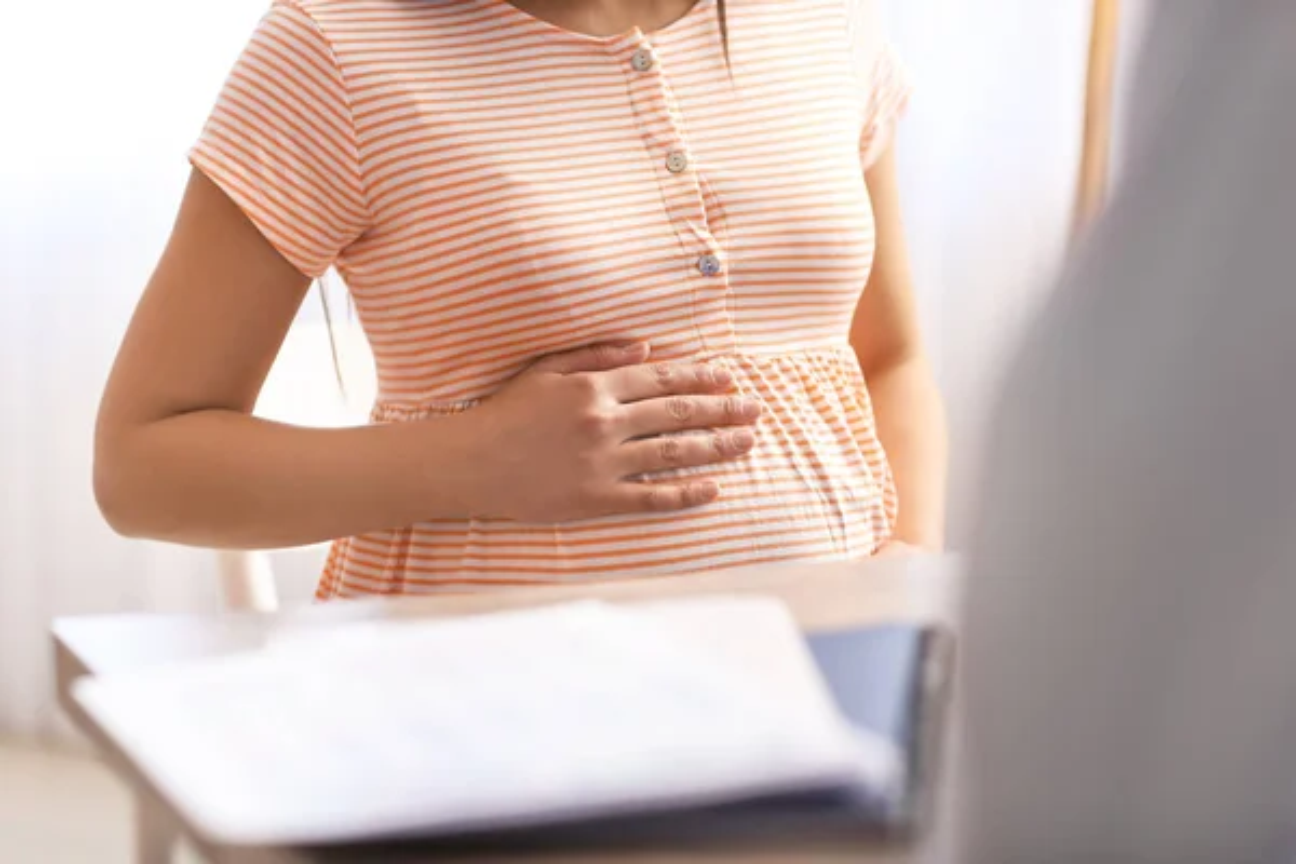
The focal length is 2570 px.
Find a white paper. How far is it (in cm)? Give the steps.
Position in the image: (484, 720)
Opposite edges: (122, 739), (880, 746)
Span in pixels = sqrt((880 - 122)**2 + (746 - 739)**2) = 758 px
Physical span ~ 29.0 cm
Distance from the camera = focal length * physical span / span in pixels = 2570 * 29.0 / 758 = 98.3 cm
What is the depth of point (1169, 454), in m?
0.864
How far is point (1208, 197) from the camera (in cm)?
85.5
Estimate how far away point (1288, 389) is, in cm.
85.2
